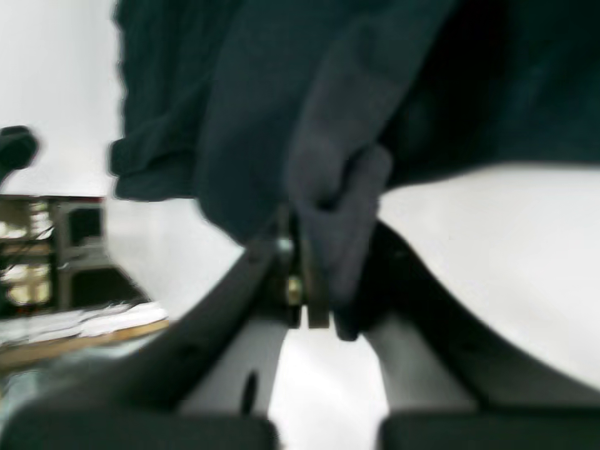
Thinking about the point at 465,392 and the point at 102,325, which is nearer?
the point at 465,392

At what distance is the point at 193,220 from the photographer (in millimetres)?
354

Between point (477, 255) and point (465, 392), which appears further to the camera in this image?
point (477, 255)

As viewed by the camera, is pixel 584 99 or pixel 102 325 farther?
pixel 102 325

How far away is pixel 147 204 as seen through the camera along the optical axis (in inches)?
19.21

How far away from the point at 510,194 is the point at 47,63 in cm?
101.2

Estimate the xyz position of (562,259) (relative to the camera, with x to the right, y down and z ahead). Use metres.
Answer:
(0.086, 0.011, 0.104)

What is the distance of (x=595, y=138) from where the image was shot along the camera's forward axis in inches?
3.81

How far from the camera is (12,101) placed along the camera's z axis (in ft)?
2.657

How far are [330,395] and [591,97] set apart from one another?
0.610ft

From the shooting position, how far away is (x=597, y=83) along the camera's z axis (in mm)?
96

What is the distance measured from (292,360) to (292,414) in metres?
0.036

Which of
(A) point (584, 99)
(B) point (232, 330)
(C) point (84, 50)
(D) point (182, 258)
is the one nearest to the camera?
(B) point (232, 330)

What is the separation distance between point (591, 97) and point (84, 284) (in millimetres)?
1653

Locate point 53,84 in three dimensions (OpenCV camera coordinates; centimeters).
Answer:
(-56.1, -32.3, 83.1)

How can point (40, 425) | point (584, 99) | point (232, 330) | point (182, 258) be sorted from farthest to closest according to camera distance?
point (182, 258)
point (584, 99)
point (232, 330)
point (40, 425)

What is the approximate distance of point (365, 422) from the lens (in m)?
0.176

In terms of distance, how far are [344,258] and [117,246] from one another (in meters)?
0.668

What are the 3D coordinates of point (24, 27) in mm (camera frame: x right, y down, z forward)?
(-593, -428, 785)

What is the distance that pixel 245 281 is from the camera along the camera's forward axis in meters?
0.079

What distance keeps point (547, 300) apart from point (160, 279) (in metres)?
0.434

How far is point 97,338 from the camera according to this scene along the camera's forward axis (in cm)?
97.4

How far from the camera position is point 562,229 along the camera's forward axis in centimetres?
10.4
